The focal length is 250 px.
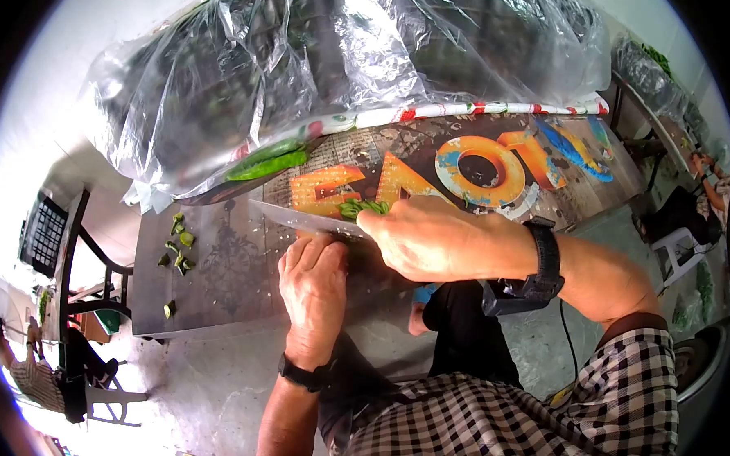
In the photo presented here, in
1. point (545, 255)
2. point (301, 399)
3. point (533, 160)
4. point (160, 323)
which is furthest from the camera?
point (533, 160)

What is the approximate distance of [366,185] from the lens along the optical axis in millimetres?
360

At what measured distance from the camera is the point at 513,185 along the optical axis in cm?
33.9

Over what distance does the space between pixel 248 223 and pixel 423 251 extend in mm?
277

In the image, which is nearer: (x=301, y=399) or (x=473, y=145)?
(x=301, y=399)

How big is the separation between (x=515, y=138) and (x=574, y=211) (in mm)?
170

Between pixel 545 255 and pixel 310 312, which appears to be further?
pixel 310 312

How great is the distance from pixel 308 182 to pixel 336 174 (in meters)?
0.046

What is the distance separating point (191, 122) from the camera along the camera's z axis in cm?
37.2

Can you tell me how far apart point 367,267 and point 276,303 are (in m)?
0.127

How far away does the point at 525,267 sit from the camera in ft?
0.508

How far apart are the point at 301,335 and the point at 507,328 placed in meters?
0.972

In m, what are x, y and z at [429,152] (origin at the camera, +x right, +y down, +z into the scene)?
(0.103, -0.121, 0.381)

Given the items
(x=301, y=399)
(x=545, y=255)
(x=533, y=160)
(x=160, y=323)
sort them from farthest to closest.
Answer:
(x=533, y=160) > (x=160, y=323) > (x=301, y=399) > (x=545, y=255)

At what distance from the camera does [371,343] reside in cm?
92.8

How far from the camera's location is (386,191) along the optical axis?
353 mm

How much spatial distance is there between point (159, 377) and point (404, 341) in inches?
54.57

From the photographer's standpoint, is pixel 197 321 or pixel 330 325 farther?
pixel 197 321

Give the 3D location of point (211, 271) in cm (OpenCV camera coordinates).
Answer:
(-23.3, 6.4, 32.6)

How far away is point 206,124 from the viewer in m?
0.386

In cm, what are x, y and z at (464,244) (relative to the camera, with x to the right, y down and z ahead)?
(7.2, 1.1, 17.3)

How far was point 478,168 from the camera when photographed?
35.7 centimetres

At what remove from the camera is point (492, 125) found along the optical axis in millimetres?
402
